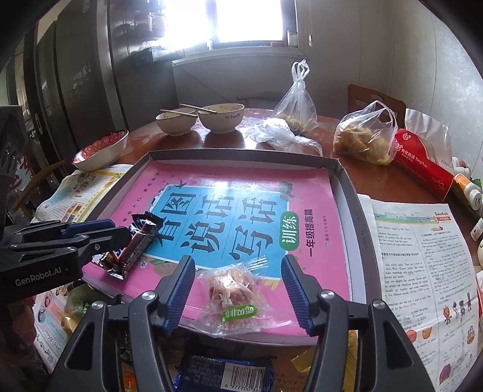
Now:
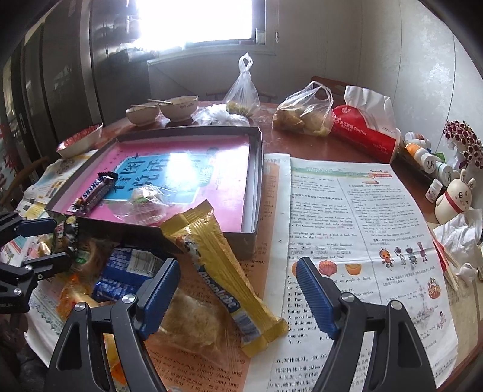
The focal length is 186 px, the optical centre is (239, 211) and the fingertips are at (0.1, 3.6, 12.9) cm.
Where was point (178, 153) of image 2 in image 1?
[241, 188]
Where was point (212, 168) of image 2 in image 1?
[295, 218]
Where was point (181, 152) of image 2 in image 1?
[244, 186]
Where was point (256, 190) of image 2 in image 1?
[359, 256]
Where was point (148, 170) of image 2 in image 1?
[204, 213]
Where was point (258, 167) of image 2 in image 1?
[350, 219]
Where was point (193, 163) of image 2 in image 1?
[268, 208]
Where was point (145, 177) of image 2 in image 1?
[204, 225]
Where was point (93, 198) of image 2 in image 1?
[131, 256]
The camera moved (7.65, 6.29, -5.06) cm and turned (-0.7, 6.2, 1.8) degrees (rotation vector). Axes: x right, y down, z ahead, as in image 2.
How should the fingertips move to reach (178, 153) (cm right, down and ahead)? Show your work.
Match in image 1: (241, 188)
Lens distortion: too large to triangulate
Depth by eye ≈ 28.3 cm
Right of the camera ≈ -10.0 cm
Down from the camera ≈ -9.4 cm
From the fingertips = (right, down, depth) − fingertips = (-10.0, -9.4, 28.3) − (0.1, 3.6, 12.9) = (-10.1, -13.0, 15.4) cm
Would the fingertips close on that exact spot? no
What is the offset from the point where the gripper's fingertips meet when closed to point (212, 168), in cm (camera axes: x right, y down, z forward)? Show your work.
Match in image 1: (295, 218)
Lens distortion: small
Without the rotation = (295, 218) rotated by (0.7, -6.2, -1.8) degrees = (274, 214)
Disparity in x = 274 − 212 = 62 px
Pixels from centre = 274 − 239 = 35 px
Depth = (focal length × move right − pixels from centre × move ahead) ÷ disparity = (186 × 7.65 − 35 × (-5.06)) ÷ 62 = (1422.9 − (-177.1)) ÷ 62 = 1600 ÷ 62 = 25.8 cm
Right of the camera ≈ -3.9 cm
Down from the camera ≈ -6.1 cm
From the fingertips = (right, down, depth) − fingertips = (-3.9, -6.1, 25.8) − (0.1, 3.6, 12.9) = (-4.0, -9.7, 12.9) cm
Would the fingertips close on that exact spot? no
